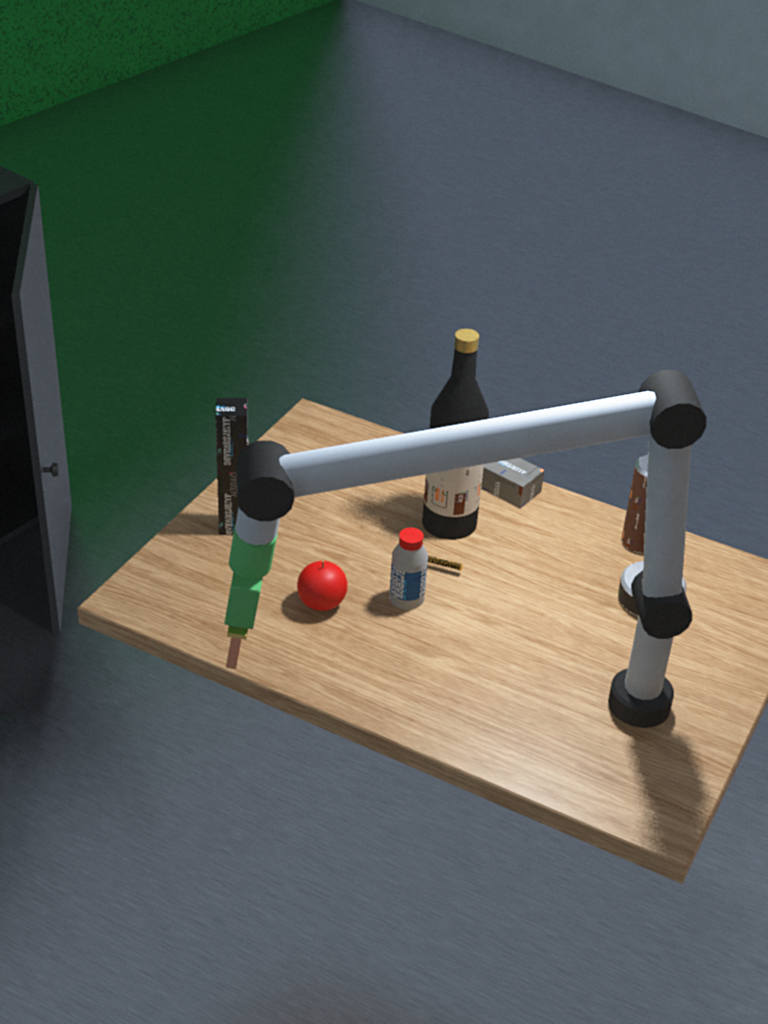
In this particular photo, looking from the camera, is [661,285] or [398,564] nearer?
[398,564]

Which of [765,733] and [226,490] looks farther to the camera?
[765,733]

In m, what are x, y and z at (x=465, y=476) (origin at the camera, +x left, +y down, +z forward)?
(-0.107, -0.047, 1.971)

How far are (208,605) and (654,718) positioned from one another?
57.4 cm

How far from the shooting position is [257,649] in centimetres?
185.0

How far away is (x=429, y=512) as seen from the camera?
2.026 metres

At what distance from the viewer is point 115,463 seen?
11.459 ft

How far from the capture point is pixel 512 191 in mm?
4699

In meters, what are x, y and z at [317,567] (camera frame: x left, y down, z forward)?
(0.084, 0.070, 1.887)

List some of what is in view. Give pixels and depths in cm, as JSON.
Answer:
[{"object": "box", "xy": [513, 481], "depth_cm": 208.0}]

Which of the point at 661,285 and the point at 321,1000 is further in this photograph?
the point at 661,285

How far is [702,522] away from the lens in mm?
3420

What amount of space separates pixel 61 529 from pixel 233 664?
5.014 feet

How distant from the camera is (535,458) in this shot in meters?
3.586

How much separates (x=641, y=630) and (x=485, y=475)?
0.466m

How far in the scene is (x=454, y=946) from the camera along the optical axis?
249.1 centimetres

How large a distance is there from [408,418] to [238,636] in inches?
83.94

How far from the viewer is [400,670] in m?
1.833
